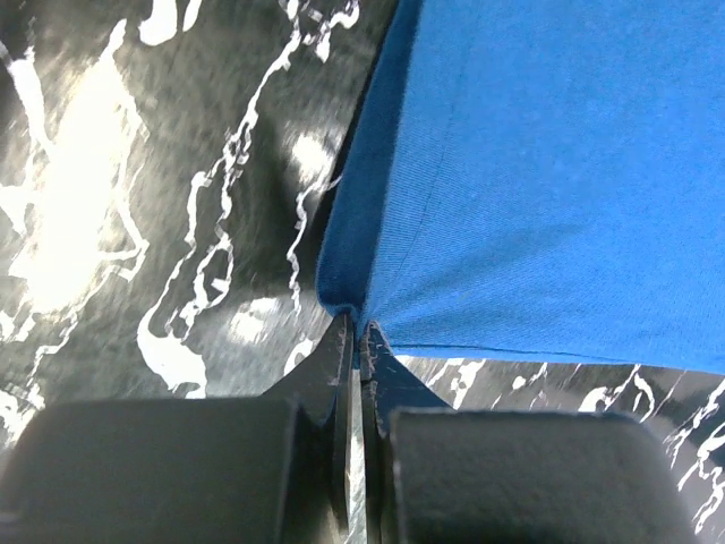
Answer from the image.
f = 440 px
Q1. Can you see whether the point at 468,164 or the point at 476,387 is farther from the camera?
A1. the point at 476,387

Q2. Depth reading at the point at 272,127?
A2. 13.8 cm

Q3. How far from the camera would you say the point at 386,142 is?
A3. 15.0 cm

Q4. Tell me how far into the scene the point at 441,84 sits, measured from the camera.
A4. 14.7 cm

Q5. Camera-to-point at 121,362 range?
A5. 15.4 cm

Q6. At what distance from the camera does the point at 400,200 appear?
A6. 15.7 cm

